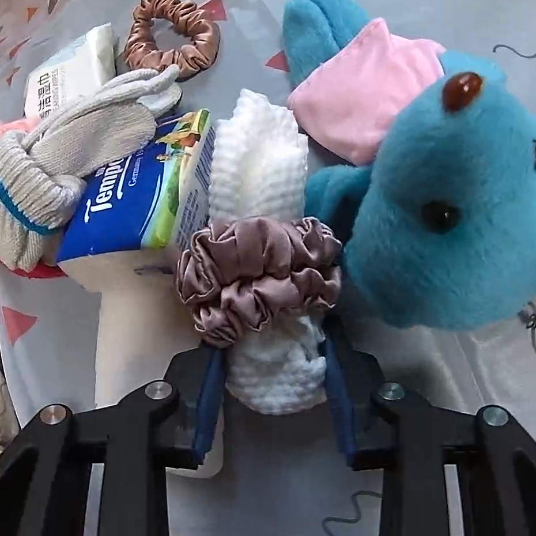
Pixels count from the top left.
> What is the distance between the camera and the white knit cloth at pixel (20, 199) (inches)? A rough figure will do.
I'd say 4 inches.
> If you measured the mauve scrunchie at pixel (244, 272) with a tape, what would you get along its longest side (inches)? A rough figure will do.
2 inches end to end.
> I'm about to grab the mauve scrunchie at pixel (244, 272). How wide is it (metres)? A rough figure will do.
0.03 metres wide.
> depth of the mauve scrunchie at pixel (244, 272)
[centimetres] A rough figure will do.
Looks like 10 centimetres.
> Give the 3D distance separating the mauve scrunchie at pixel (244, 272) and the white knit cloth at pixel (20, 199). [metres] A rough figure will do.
I get 0.09 metres.
